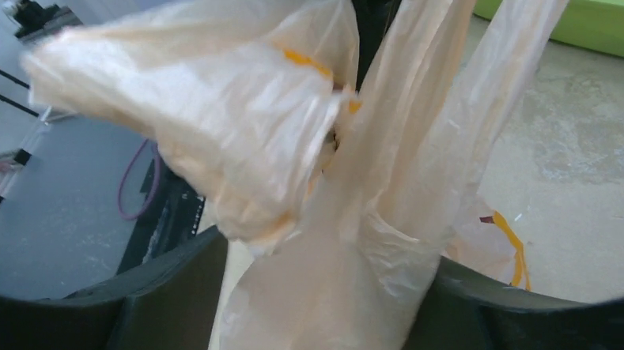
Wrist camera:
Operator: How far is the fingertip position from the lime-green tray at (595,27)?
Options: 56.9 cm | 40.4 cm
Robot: 40.4 cm
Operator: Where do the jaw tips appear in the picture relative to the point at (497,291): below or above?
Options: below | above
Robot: above
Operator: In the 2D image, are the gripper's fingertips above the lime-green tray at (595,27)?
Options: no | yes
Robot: no
